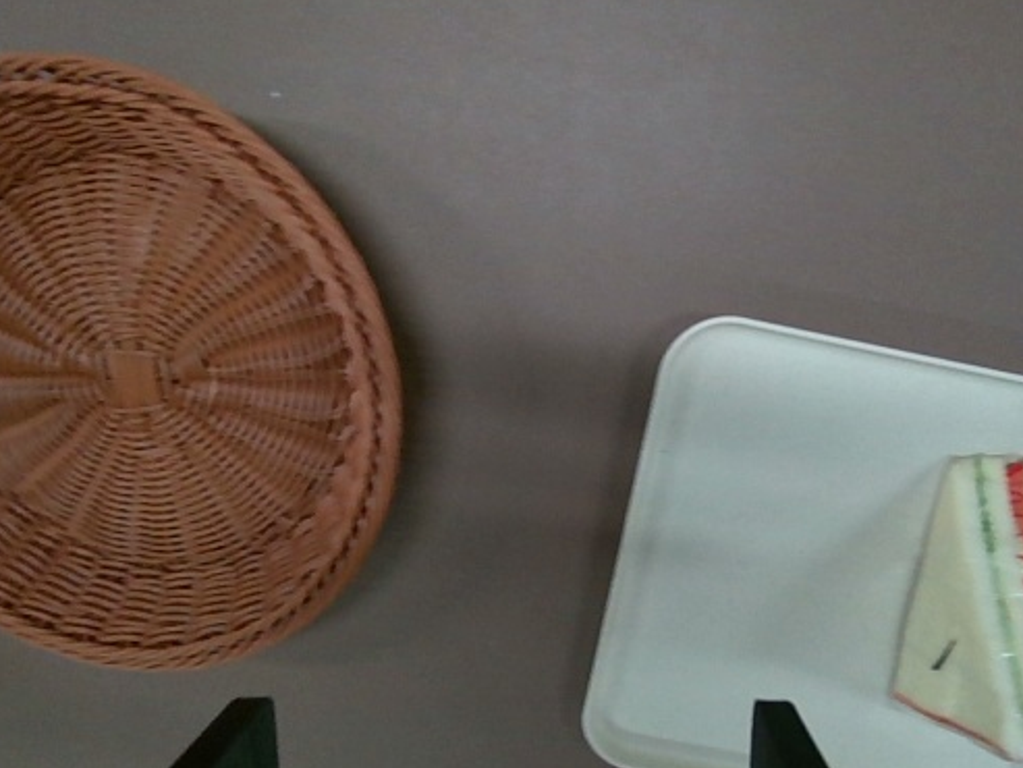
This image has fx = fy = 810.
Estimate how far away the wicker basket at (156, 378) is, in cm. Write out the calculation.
Actual size: about 28.3 cm
Edge pixels: (155, 77), (155, 667)
Size in the image = 667 - 77 = 590 px
Distance = focal length * actual size / size in the image = 810 * 28.3 / 590 = 38.9 cm
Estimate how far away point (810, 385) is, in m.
0.41
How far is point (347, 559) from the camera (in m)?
0.39
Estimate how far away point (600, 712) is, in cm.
46.6
